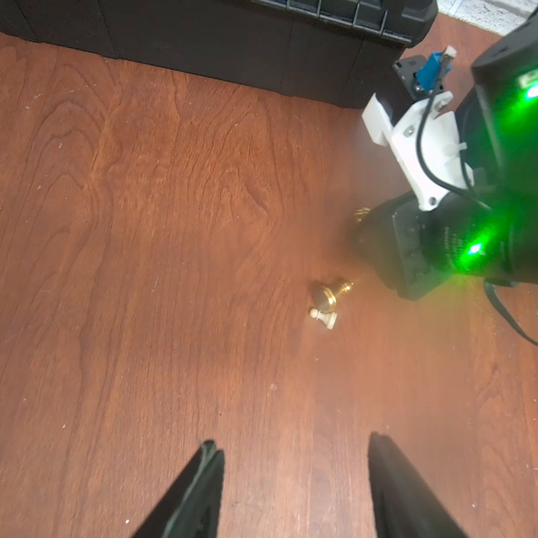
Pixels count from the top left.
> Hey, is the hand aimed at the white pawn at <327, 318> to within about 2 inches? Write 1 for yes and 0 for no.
0
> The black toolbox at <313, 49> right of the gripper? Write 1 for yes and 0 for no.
1
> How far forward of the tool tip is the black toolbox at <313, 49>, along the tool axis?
roughly 11.9 inches
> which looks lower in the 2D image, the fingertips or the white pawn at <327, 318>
the fingertips
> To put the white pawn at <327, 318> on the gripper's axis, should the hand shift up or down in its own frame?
down
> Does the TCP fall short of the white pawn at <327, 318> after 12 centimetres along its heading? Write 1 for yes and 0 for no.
1
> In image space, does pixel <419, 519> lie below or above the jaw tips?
below
